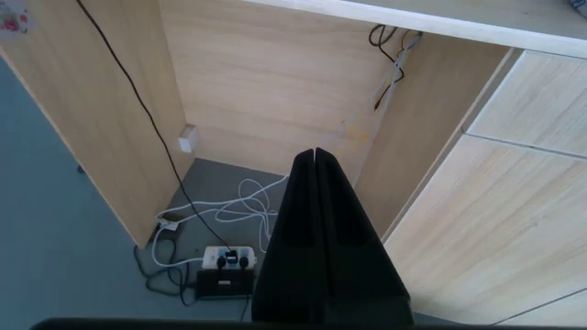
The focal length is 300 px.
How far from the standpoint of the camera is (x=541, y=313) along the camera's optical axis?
2.772 feet

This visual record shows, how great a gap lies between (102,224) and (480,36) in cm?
127.4

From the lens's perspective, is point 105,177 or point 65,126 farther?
point 105,177

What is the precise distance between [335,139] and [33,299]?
3.655 ft

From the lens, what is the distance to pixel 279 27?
849 millimetres

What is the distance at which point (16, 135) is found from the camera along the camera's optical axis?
133.8 cm

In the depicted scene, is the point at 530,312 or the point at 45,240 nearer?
the point at 530,312

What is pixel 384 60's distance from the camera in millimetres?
871

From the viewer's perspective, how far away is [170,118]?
1045 millimetres

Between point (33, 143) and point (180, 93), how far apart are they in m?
0.810

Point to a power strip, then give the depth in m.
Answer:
(231, 263), 1.059 m

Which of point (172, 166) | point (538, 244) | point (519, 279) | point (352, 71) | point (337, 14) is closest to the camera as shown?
point (337, 14)

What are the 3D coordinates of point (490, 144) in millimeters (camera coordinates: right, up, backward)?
(275, 40, -441)

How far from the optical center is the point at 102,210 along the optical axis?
46.13 inches

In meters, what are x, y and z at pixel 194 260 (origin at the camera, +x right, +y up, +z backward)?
(-0.363, -0.313, -1.079)

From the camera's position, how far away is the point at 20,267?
1018 mm

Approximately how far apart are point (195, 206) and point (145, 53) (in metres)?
0.592

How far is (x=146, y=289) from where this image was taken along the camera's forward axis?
3.314 feet
